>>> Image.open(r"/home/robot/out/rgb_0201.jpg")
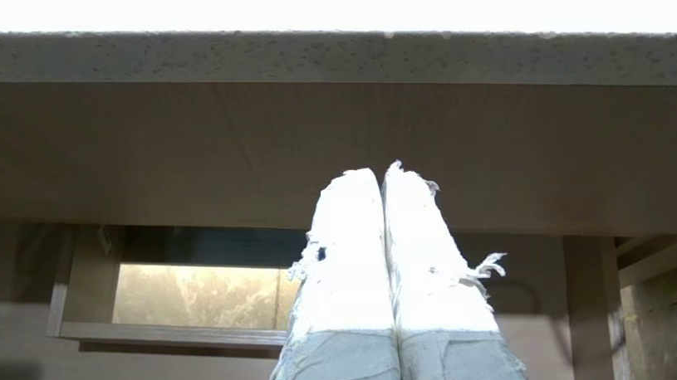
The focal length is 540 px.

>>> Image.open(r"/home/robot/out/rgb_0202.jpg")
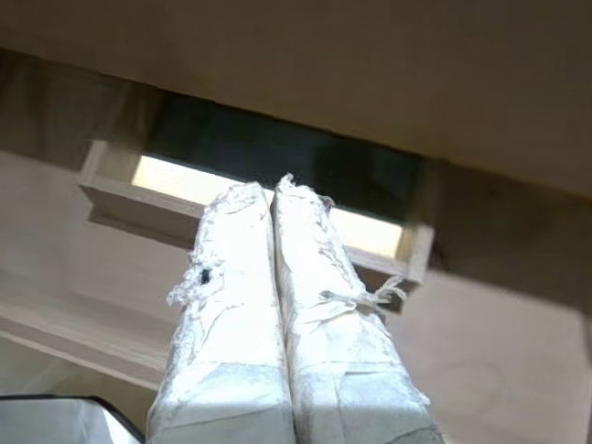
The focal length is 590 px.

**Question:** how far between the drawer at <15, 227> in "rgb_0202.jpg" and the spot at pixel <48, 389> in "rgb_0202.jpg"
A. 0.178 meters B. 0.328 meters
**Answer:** B.

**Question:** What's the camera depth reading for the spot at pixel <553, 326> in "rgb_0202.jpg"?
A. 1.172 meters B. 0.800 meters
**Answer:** B.

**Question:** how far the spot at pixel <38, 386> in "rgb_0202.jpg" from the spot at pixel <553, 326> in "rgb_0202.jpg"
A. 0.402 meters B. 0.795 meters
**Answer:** B.

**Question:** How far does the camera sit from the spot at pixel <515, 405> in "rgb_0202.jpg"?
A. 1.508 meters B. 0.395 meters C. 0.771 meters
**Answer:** C.

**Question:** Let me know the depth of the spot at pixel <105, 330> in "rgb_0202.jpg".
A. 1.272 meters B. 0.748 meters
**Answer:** B.

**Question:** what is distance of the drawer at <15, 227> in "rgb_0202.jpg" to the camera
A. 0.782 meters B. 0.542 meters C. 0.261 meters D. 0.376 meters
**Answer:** A.

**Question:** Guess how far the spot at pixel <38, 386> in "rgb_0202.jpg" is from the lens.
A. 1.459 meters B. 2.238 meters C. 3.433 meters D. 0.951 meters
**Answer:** D.

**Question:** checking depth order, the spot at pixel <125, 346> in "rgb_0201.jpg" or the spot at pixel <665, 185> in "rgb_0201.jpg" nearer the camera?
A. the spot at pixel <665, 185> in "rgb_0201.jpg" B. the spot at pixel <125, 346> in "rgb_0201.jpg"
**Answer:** A.

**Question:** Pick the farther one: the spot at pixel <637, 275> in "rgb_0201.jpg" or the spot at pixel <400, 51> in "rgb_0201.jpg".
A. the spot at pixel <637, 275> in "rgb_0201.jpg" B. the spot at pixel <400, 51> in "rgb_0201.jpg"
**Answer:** A.

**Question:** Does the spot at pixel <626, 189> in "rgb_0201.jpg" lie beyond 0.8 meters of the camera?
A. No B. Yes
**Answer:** A.

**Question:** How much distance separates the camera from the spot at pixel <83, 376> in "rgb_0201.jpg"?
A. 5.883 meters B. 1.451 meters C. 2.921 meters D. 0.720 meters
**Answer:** D.

